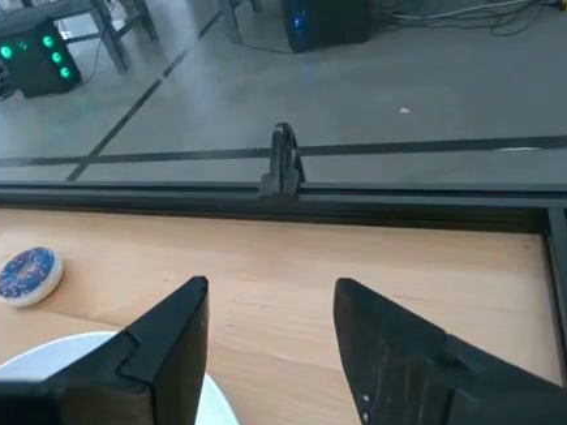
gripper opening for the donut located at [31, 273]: 4.5 centimeters
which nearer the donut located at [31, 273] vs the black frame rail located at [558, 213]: the black frame rail
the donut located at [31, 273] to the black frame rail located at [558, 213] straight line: 33.0 centimeters
